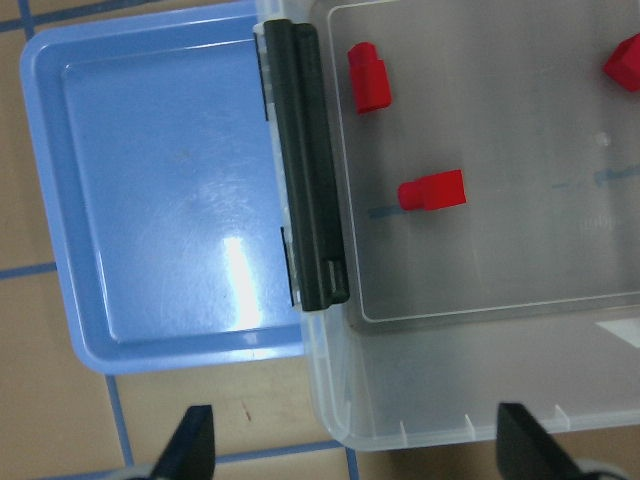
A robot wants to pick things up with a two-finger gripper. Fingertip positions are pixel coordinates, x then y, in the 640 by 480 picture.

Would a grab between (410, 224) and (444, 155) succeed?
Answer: Yes

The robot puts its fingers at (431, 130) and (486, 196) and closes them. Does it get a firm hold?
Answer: No

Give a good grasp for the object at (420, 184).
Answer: [[421, 164], [431, 218]]

